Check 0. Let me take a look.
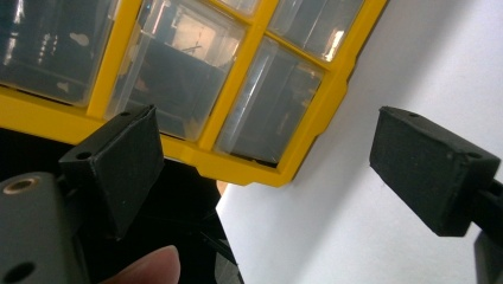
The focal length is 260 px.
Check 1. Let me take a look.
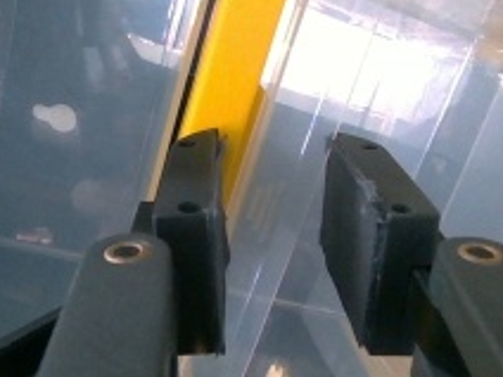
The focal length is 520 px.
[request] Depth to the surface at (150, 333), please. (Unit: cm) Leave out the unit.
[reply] 6.0
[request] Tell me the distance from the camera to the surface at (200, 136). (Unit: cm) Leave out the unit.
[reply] 10.0
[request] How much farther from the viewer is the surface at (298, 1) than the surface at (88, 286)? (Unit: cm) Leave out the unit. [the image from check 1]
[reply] 3.2
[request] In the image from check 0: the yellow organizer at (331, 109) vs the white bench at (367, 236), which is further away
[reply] yellow organizer
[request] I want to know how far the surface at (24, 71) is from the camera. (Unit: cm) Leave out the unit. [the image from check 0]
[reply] 18.0
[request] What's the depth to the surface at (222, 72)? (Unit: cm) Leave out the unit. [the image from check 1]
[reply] 10.0
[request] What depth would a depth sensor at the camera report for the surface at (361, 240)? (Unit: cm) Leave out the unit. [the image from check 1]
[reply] 9.0
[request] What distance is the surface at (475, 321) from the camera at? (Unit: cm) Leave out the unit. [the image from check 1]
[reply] 6.6
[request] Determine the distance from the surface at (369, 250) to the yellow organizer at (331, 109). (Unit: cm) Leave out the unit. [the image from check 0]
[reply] 13.7
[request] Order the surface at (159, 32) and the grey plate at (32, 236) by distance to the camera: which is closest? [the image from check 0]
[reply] grey plate at (32, 236)
